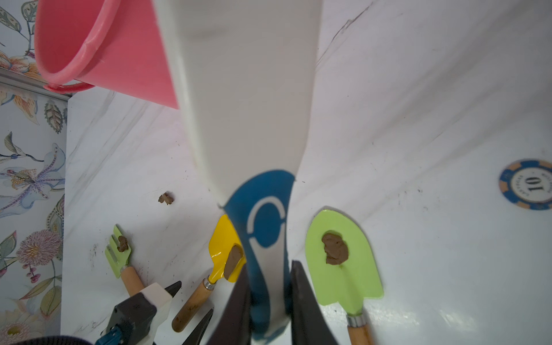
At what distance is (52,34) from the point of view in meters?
0.247

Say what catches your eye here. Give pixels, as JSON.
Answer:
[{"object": "white-and-blue brush", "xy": [239, 89]}]

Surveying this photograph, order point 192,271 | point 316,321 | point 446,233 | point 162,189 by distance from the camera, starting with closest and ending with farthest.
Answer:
1. point 316,321
2. point 446,233
3. point 192,271
4. point 162,189

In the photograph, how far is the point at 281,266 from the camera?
0.223ft

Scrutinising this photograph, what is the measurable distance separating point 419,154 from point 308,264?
0.560ft

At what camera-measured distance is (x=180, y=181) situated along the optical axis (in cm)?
36.0

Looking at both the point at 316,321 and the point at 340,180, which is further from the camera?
the point at 340,180

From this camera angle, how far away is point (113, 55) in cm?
19.8

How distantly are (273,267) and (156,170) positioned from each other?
40.0 centimetres

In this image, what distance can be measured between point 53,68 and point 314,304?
0.336 metres

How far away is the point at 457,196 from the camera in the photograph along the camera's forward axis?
0.618 feet

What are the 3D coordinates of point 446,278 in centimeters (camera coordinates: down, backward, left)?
(10.2, -18.6, -17.2)

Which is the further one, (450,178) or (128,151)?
(128,151)

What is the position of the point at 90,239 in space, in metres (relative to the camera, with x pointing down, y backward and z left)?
(0.174, -0.481, 0.447)

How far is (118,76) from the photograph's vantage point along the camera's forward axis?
0.715 ft

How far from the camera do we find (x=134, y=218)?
41.1cm

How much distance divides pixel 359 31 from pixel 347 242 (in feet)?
0.796

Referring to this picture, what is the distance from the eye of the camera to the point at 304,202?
10.01 inches
